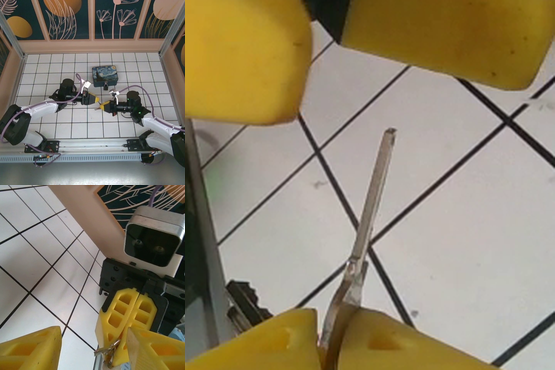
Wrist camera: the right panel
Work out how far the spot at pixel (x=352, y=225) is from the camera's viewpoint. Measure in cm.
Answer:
35.4 cm.
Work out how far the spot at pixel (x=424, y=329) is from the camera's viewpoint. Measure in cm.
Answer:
28.8 cm.
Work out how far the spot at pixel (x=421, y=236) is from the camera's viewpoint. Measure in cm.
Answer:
31.8 cm.
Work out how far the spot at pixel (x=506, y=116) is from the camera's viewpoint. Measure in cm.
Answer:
32.5 cm.
